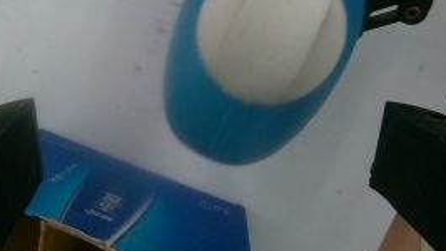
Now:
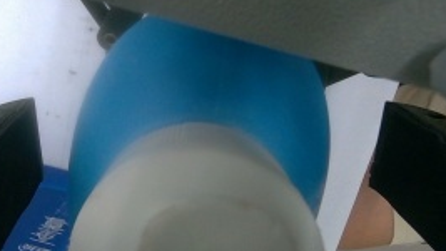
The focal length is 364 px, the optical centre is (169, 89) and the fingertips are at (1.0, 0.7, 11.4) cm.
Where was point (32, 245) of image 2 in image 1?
[97, 211]
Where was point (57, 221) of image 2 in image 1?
[115, 197]
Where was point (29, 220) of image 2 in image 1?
[90, 191]
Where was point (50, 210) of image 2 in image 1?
[108, 187]
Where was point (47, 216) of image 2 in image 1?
[106, 191]
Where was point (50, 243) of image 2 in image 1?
[112, 213]
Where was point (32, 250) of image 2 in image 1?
[97, 215]
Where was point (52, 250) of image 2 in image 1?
[114, 218]
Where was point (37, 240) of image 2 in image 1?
[100, 208]
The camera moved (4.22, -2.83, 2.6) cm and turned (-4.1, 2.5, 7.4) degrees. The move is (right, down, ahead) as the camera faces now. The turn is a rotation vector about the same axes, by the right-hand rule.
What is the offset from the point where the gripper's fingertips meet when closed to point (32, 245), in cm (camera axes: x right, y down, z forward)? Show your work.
Match in image 1: (97, 211)
Lens distortion: small
With the camera's turn undone = (97, 211) rotated by (4.1, -2.5, -7.4) degrees = (97, 193)
Disparity in x = 97 − 32 = 65 px
Pixels from centre = 97 − 169 = -72 px
Depth = (focal length × move right − pixels from centre × move ahead) ÷ disparity = (364 × 4.22 − (-72) × 2.6) ÷ 65 = (1536.08 − (-187.2)) ÷ 65 = 1723.28 ÷ 65 = 26.5 cm
Right of the camera = (x − centre x) × depth ÷ focal length = (32 − 169) × 26.5 ÷ 364 = -10.0 cm
Down from the camera = (y − centre y) × depth ÷ focal length = (245 − 89) × 26.5 ÷ 364 = 11.4 cm
From the fingertips = (right, down, depth) − fingertips = (-10.0, 11.4, 26.5) − (1.0, 0.7, 11.4) = (-11.0, 10.7, 15.1) cm
Is that point where the fingertips would close? no
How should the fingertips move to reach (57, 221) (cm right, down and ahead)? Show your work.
Match in image 1: (115, 197)
Lens distortion: small
With the camera's turn undone = (115, 197) rotated by (4.1, -2.5, -7.4) degrees = (112, 177)
Disparity in x = 112 − 57 = 55 px
Pixels from centre = 112 − 169 = -57 px
Depth = (focal length × move right − pixels from centre × move ahead) ÷ disparity = (364 × 4.22 − (-57) × 2.6) ÷ 55 = (1536.08 − (-148.2)) ÷ 55 = 1684.28 ÷ 55 = 30.6 cm
Right of the camera = (x − centre x) × depth ÷ focal length = (57 − 169) × 30.6 ÷ 364 = -9.4 cm
Down from the camera = (y − centre y) × depth ÷ focal length = (221 − 89) × 30.6 ÷ 364 = 11.1 cm
From the fingertips = (right, down, depth) − fingertips = (-9.4, 11.1, 30.6) − (1.0, 0.7, 11.4) = (-10.4, 10.4, 19.2) cm
Is that point where the fingertips would close? no
